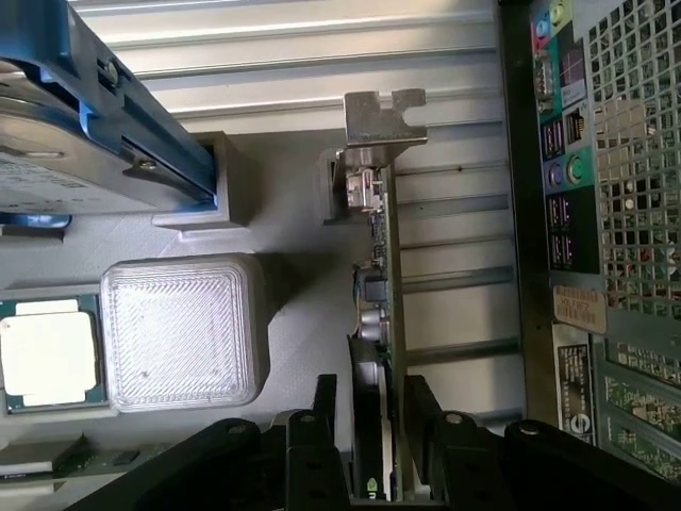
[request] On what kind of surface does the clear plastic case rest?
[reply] A flat grey surface
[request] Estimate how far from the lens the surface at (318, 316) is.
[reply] Depth: 0.216 meters.
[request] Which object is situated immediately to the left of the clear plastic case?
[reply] A processor chip
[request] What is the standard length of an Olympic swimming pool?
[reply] An Olympic swimming pool is 50 metres long.
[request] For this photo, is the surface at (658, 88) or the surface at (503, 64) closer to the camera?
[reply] Going with the surface at (658, 88).
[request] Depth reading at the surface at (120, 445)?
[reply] It's 0.212 meters away.
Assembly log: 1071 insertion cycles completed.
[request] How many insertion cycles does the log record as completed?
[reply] The log records 1071 insertion cycles as completed.
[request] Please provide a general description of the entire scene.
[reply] A black gripper holds an expansion card with a metal bracket above a grey work area. To the left are a drive with a blue frame, a processor chip and a clear plastic case, while the rear panel of a computer with coloured ports and a perforated metal grille is visible on the right. Ridged metallic panelling runs along the background.
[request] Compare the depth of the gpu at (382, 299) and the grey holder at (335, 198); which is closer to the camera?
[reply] The gpu is nearer the lens.
